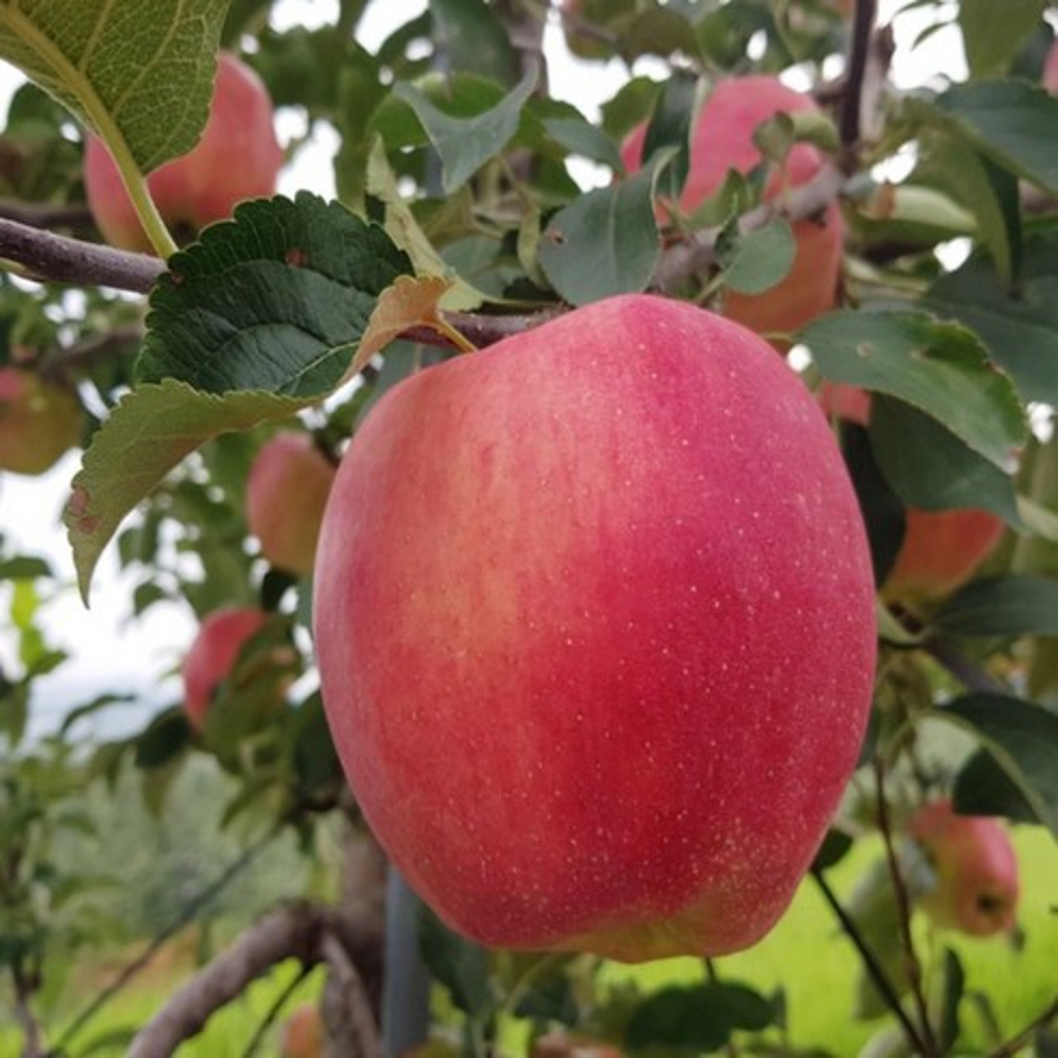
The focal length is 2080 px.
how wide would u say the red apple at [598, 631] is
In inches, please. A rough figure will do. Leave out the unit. 3
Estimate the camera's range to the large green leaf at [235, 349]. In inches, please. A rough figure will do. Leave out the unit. 11
